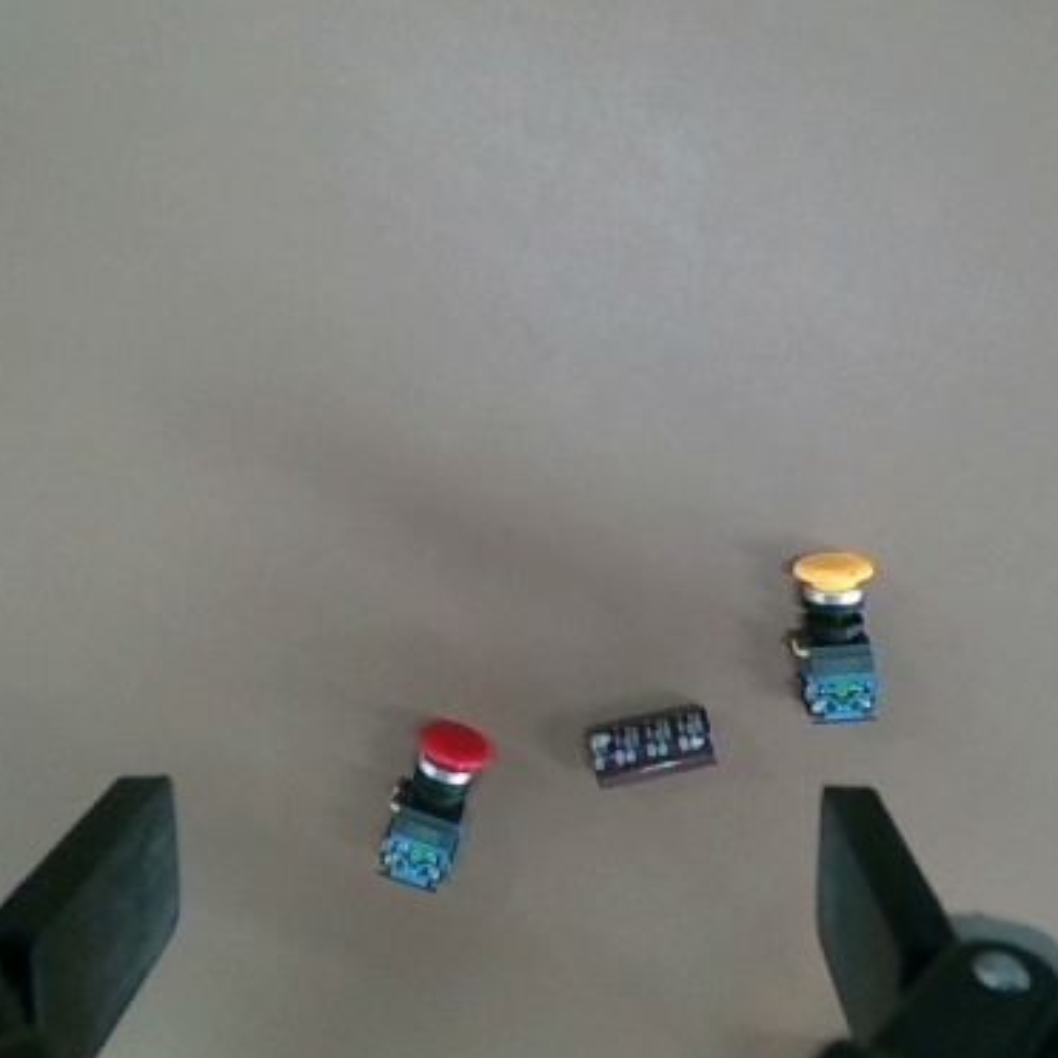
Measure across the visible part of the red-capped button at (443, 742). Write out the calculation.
Actual size ≈ 3.8 cm
Opposite edges: (420, 730), (487, 764)
Size in the image = √((487 - 420)² + (764 - 730)²) = 75 px
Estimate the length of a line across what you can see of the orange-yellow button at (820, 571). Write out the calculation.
Actual size ≈ 4.0 cm
Opposite edges: (791, 571), (874, 571)
Size in the image = 874 - 791 = 83 px
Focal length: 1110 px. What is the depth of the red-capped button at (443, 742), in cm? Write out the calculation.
Distance from the camera = focal length × actual size / size in the image = 1110 × 3.8 / 75 = 56.2 cm
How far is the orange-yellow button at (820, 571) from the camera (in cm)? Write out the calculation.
Distance from the camera = focal length × actual size / size in the image = 1110 × 4.0 / 83 = 53.5 cm
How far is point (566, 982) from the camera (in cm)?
58.9
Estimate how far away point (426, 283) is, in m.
0.561
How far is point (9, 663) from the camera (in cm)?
58.1
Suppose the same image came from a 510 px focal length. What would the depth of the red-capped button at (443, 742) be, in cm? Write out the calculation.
Distance from the camera = focal length × actual size / size in the image = 510 × 3.8 / 75 = 25.8 cm
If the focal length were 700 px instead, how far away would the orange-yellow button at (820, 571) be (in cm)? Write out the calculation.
Distance from the camera = focal length × actual size / size in the image = 700 × 4.0 / 83 = 33.7 cm
